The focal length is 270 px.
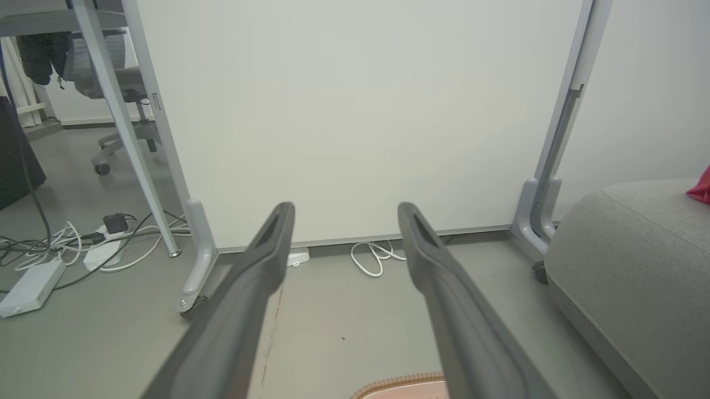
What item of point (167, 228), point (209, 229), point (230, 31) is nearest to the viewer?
point (230, 31)

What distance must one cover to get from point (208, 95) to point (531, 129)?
0.825 meters

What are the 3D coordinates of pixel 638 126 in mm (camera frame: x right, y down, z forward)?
(840, -187, 765)

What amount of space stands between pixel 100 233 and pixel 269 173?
2.440 feet

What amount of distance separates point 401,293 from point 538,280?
1.315 feet

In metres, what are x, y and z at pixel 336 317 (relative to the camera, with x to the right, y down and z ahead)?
(-0.043, 0.319, 0.676)

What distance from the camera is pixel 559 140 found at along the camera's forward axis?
0.762 metres

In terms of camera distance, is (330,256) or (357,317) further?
(330,256)

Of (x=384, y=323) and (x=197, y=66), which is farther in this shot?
(x=384, y=323)

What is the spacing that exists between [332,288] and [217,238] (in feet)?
1.190

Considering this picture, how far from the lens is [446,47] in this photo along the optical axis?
619mm

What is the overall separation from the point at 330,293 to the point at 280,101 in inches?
20.28

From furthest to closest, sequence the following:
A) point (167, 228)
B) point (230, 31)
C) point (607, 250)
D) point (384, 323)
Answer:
point (167, 228) > point (384, 323) > point (230, 31) > point (607, 250)

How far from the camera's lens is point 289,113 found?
25.56 inches

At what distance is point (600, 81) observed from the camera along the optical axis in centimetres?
69.3

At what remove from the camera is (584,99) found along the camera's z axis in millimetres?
714

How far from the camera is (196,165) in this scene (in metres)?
0.684

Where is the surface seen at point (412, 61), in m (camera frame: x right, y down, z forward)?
(0.134, -0.296, 0.625)

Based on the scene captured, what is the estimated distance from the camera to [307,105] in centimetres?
64.4

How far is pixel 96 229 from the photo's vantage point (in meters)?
0.977

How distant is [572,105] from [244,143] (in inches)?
34.08

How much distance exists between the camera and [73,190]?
1431mm
